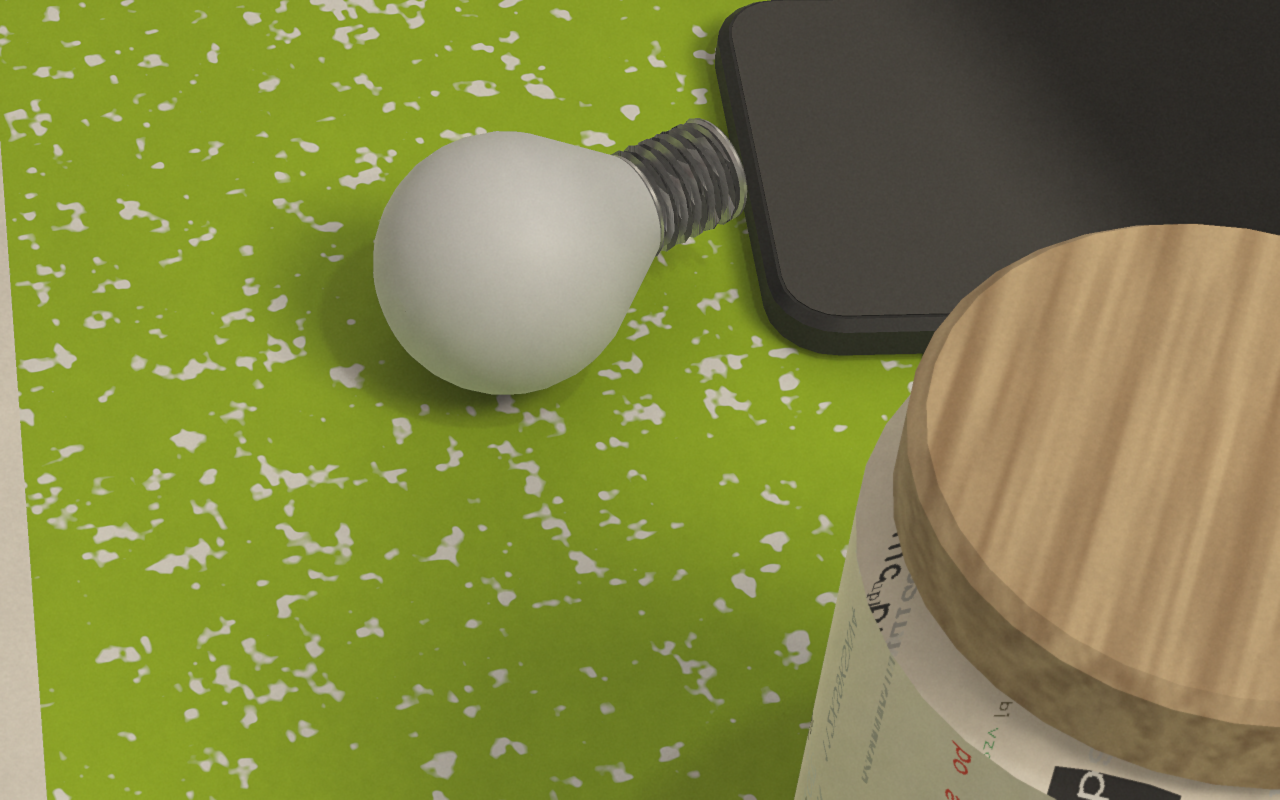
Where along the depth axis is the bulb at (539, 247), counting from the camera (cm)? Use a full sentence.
The depth of the bulb at (539, 247) is 61.0cm.
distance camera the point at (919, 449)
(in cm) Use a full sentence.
The distance between the camera and the point at (919, 449) comes out to 48.7cm.
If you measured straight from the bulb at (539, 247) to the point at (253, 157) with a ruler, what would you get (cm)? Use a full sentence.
The vector from the bulb at (539, 247) to the point at (253, 157) has a length of 7.4cm.
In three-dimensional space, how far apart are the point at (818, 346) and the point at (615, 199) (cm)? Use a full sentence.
The point at (818, 346) and the point at (615, 199) sit about 4.4cm from each other.
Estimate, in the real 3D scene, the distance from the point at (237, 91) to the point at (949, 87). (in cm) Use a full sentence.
Taking depth into account, the point at (237, 91) and the point at (949, 87) are 11.3cm apart.
